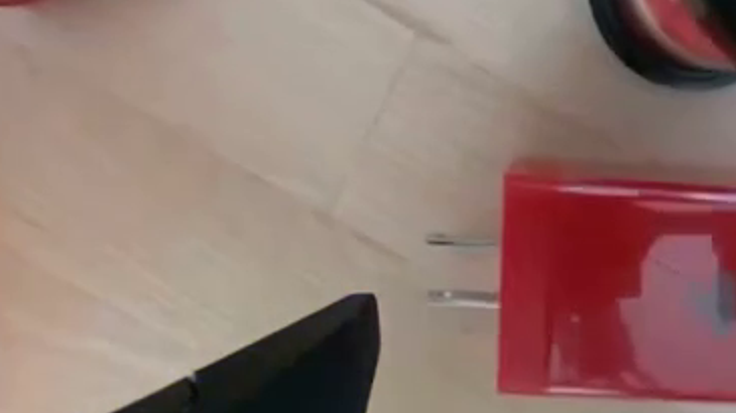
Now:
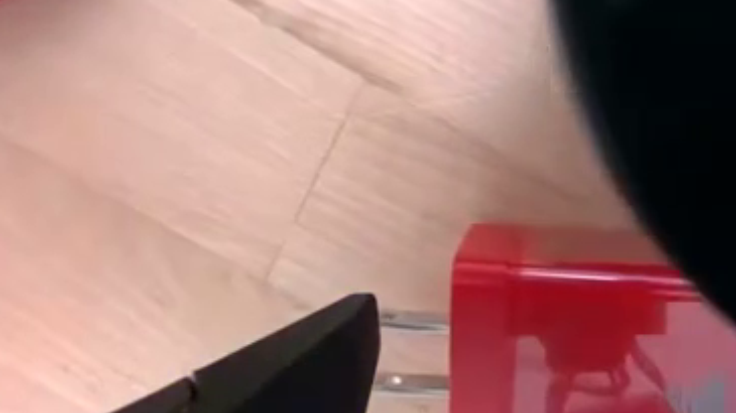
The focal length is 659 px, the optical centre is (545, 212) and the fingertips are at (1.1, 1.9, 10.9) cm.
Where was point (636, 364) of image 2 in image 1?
[655, 267]
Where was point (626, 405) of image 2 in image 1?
[646, 306]
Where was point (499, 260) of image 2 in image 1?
[543, 180]
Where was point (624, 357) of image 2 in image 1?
[644, 263]
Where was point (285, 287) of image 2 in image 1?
[348, 220]
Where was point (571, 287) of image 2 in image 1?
[603, 202]
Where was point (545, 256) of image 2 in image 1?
[582, 177]
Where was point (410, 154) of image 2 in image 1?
[457, 100]
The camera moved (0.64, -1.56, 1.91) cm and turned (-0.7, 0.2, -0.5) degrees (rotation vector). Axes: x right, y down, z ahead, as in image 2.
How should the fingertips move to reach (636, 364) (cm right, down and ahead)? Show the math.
In image 1: (655, 267)
Lens distortion: small
With the camera's turn undone = (655, 267) rotated by (0.7, -0.2, 0.5) degrees = (652, 260)
Shift in y = 260 − 364 = -104 px
Pixels from centre = 260 − 212 = 48 px
Depth = (focal length × move down − pixels from centre × move ahead) ÷ shift = (659 × (-1.56) − 48 × 1.91) ÷ (-104) = (-1028.04 − 91.68) ÷ (-104) = -1119.72 ÷ (-104) = 10.8 cm
Right of the camera = (x − centre x) × depth ÷ focal length = (636 − 545) × 10.8 ÷ 659 = 1.5 cm
Down from the camera = (y − centre y) × depth ÷ focal length = (364 − 212) × 10.8 ÷ 659 = 2.5 cm
Offset = (right, down, depth) − fingertips = (1.5, 2.5, 10.8) − (1.1, 1.9, 10.9) = (0.4, 0.6, -0.1) cm
Between the fingers? yes
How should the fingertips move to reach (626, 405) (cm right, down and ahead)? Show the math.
In image 1: (646, 306)
Lens distortion: small
With the camera's turn undone = (646, 306) rotated by (0.7, -0.2, 0.5) degrees = (643, 299)
Shift in y = 299 − 405 = -106 px
Pixels from centre = 299 − 212 = 87 px
Depth = (focal length × move down − pixels from centre × move ahead) ÷ shift = (659 × (-1.56) − 87 × 1.91) ÷ (-106) = (-1028.04 − 166.17) ÷ (-106) = -1194.21 ÷ (-106) = 11.3 cm
Right of the camera = (x − centre x) × depth ÷ focal length = (626 − 545) × 11.3 ÷ 659 = 1.4 cm
Down from the camera = (y − centre y) × depth ÷ focal length = (405 − 212) × 11.3 ÷ 659 = 3.3 cm
Offset = (right, down, depth) − fingertips = (1.4, 3.3, 11.3) − (1.1, 1.9, 10.9) = (0.3, 1.4, 0.4) cm
Between the fingers? maybe
